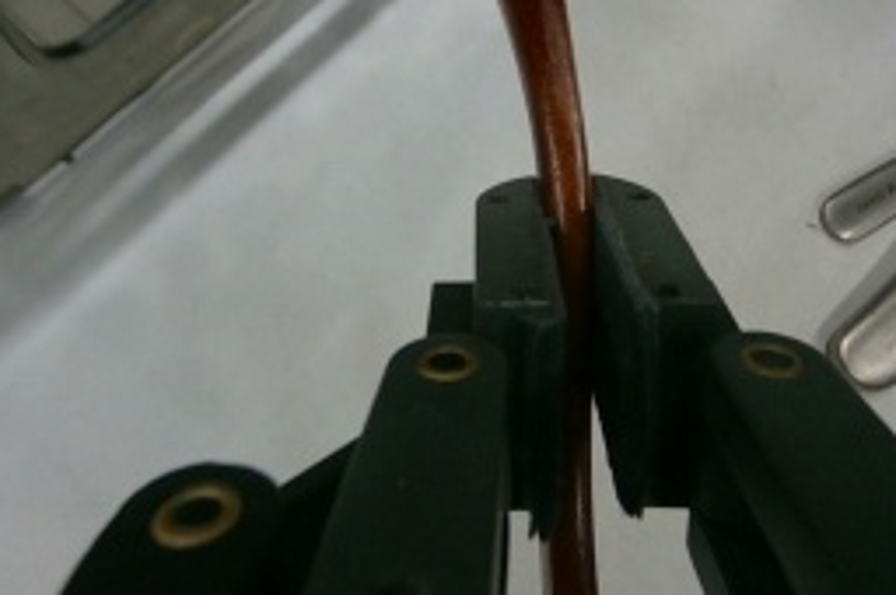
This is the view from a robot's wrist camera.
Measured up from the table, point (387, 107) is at 0.000 m.
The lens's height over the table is 0.169 m.
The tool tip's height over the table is 0.062 m.
